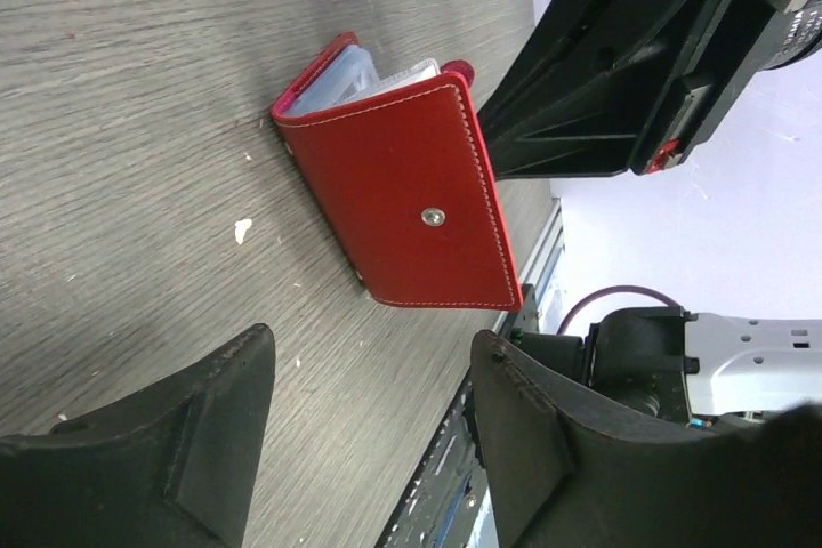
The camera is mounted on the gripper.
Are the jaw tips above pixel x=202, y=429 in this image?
yes

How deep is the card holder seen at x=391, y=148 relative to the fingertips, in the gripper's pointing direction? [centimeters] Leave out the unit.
6.2

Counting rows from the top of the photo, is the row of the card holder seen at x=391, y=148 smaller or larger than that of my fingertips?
smaller

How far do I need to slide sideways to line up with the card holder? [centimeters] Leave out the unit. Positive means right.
0.7

